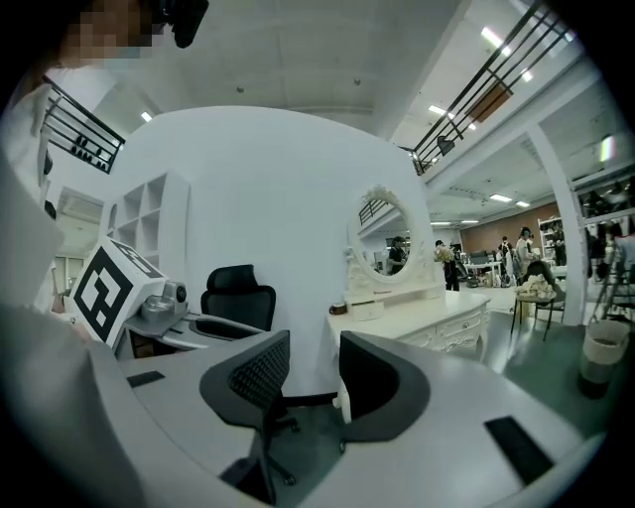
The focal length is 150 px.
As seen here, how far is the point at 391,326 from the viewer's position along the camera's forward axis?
1.951 ft

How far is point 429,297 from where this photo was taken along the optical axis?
842mm

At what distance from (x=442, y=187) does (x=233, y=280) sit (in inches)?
148.22

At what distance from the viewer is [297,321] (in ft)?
3.051

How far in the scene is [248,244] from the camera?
967mm

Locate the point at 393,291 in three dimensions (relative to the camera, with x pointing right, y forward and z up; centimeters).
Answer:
(50.6, 89.8, -21.9)

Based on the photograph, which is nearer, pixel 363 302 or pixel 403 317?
pixel 403 317

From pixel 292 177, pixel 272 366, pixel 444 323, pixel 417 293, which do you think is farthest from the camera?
pixel 292 177

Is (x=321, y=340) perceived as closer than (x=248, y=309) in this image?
No

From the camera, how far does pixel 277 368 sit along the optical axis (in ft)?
0.286

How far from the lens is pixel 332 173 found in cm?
103.1

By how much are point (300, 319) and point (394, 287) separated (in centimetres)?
67.2

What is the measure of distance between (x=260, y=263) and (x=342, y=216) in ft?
2.112

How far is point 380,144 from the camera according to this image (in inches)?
43.15

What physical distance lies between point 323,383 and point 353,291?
70.2cm

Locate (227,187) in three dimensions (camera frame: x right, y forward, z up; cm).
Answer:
(-66.8, 98.4, 53.7)

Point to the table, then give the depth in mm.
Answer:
(426, 322), 544 mm

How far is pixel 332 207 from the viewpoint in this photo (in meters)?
1.011
